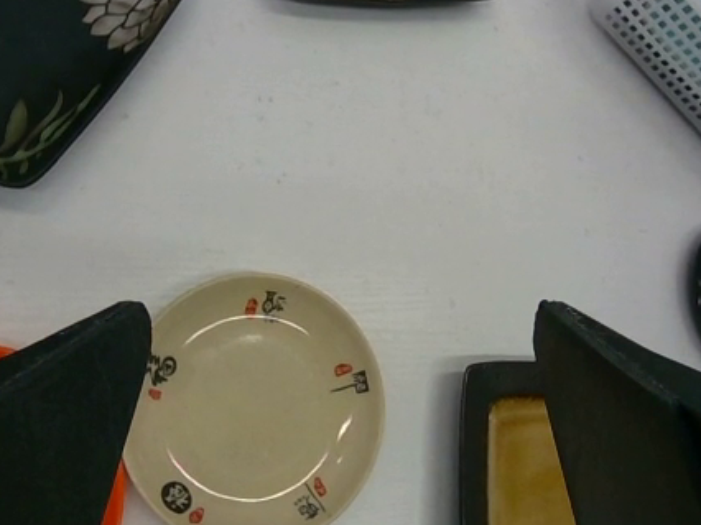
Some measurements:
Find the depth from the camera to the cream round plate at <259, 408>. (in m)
It's roughly 0.370m from the lens.
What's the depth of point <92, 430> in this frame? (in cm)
About 12.2cm from the camera.
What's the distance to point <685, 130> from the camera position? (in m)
0.576m or so.
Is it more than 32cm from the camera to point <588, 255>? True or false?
true
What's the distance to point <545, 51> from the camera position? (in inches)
It's roughly 20.9in from the lens.
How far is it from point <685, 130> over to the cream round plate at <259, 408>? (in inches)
Estimated: 18.2in.
